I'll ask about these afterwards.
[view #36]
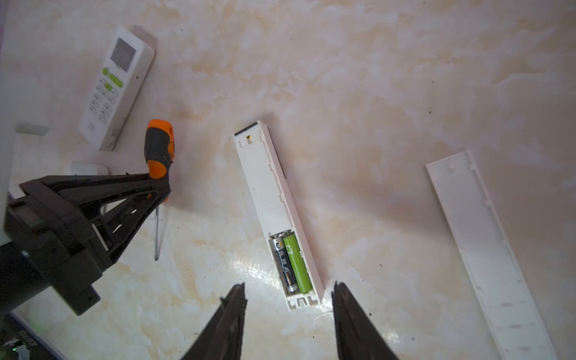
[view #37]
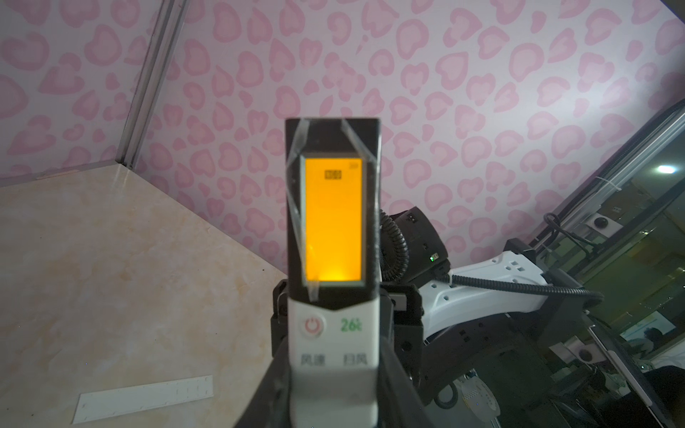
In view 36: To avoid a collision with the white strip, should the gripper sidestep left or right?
left
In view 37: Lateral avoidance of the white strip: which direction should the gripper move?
right
